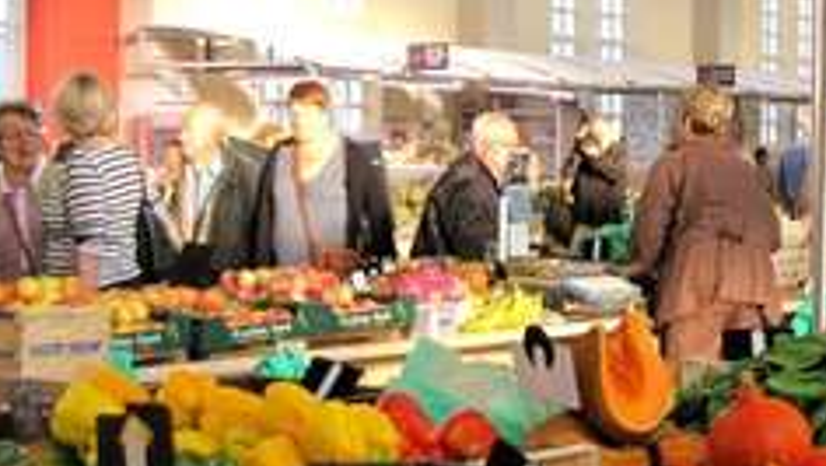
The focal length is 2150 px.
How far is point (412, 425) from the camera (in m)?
3.46
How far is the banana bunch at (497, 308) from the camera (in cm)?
756.2
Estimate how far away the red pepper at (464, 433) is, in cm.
345.3
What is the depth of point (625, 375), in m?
3.54
